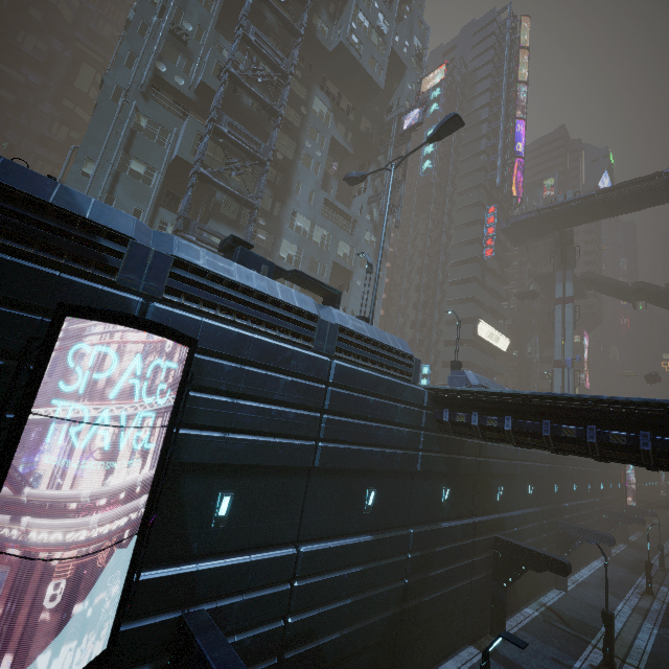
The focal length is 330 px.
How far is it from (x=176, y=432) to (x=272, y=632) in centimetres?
663

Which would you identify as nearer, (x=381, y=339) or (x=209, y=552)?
(x=209, y=552)

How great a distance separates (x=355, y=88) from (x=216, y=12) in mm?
14063

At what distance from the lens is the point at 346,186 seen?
128 feet

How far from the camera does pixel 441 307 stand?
48.5 metres

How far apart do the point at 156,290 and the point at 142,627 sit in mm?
7645

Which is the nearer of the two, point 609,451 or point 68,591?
point 68,591

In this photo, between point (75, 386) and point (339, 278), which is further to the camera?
point (339, 278)

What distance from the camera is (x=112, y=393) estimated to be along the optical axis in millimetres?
7277

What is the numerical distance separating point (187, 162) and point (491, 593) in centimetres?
3146

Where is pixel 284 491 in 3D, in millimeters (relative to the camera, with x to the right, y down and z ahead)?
(-1531, 4850, 10312)

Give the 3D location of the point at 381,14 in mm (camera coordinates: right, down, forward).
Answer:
(4763, -32805, 34250)

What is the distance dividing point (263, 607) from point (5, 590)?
5.97 meters

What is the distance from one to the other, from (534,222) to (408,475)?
47.3 meters

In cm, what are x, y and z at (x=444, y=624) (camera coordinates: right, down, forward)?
(521, 1369, 1579)

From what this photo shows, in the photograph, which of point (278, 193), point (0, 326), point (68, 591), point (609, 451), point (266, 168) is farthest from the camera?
point (278, 193)

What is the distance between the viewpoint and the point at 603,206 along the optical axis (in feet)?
140

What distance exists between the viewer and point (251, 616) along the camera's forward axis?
29.9 ft

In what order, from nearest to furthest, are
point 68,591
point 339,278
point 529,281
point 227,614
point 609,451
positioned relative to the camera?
point 68,591 < point 227,614 < point 609,451 < point 339,278 < point 529,281

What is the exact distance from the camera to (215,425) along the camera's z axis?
8.77 meters

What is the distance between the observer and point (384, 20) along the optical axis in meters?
34.3

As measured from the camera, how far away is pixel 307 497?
10883 millimetres

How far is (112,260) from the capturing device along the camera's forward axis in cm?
771
